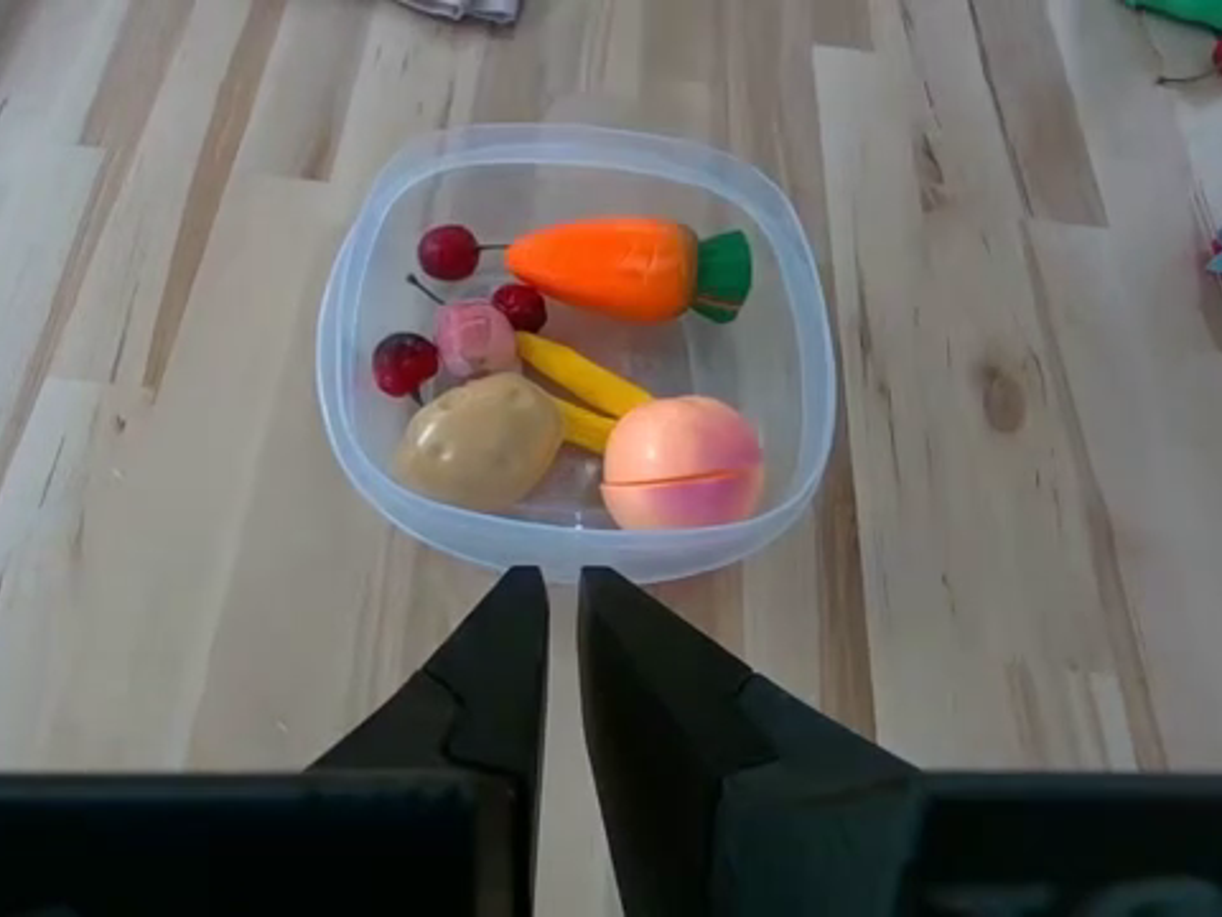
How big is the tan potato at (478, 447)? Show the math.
True size ≈ 4.8 cm
Edges: (451, 502), (515, 374)
Size in the image = √((515 - 451)² + (502 - 374)²) = 143 px
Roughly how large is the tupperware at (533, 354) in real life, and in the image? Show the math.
True size ≈ 20.9 cm
Edges: (316, 354), (831, 354)
Size in the image = 831 - 316 = 515 px
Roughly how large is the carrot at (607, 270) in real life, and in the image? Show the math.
True size ≈ 8.8 cm
Edges: (512, 270), (749, 270)
Size in the image = 749 - 512 = 237 px
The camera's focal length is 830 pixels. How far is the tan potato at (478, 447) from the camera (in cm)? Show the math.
Distance from the camera = focal length × true size / size in the image = 830 × 4.8 / 143 = 27.9 cm
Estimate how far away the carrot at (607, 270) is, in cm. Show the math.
Distance from the camera = focal length × true size / size in the image = 830 × 8.8 / 237 = 30.8 cm
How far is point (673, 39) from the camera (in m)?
0.421
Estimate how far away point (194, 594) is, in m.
0.282
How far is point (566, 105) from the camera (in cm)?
39.5
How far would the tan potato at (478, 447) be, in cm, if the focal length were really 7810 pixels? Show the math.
Distance from the camera = focal length × true size / size in the image = 7810 × 4.8 / 143 = 262.2 cm
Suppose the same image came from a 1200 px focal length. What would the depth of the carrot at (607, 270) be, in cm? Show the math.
Distance from the camera = focal length × true size / size in the image = 1200 × 8.8 / 237 = 44.6 cm
